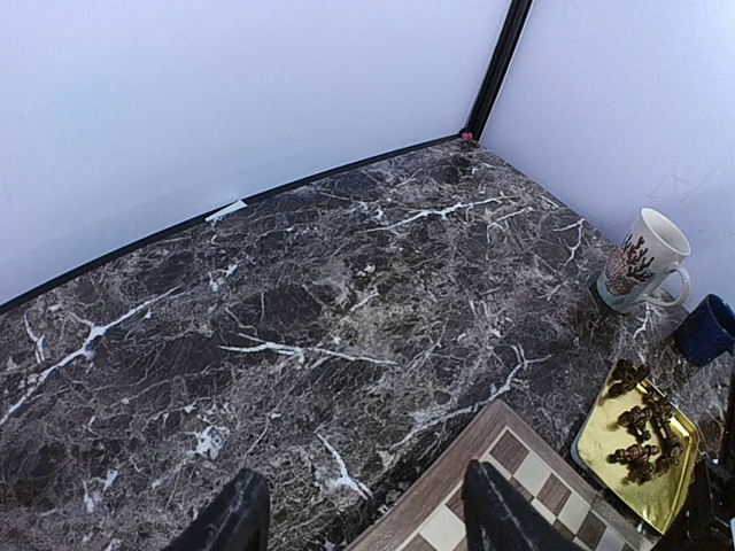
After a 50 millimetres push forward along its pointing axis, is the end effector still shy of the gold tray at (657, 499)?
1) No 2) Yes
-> 2
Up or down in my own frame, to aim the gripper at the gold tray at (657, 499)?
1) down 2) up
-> 1
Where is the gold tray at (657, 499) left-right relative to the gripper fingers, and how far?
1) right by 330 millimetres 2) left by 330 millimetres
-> 1
